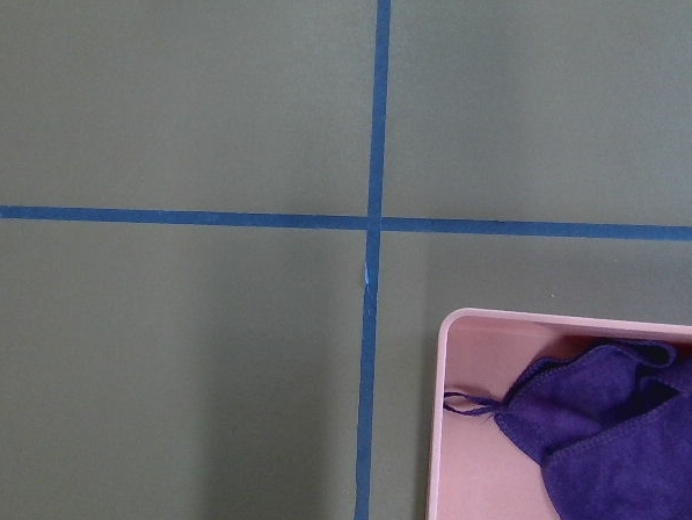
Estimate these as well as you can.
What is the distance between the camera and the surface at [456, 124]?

about 399 mm

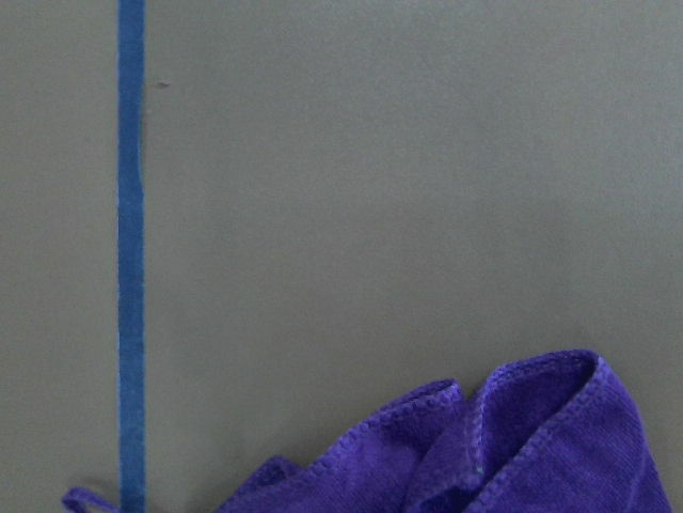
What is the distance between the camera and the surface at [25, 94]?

about 180 mm

